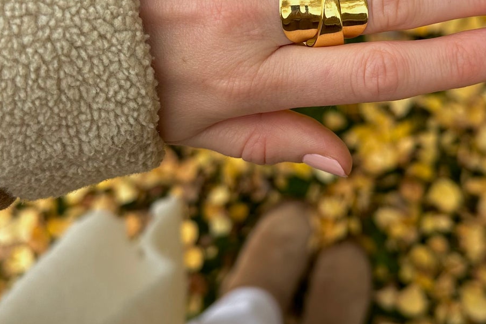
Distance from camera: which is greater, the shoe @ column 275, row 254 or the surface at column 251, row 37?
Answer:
shoe @ column 275, row 254
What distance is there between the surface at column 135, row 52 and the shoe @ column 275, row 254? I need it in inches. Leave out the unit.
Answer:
23.0
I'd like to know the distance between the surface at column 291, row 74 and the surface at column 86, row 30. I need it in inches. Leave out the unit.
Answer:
6.9
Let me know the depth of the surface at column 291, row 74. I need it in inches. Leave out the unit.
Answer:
27.0
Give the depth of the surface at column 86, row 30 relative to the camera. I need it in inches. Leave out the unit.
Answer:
23.5
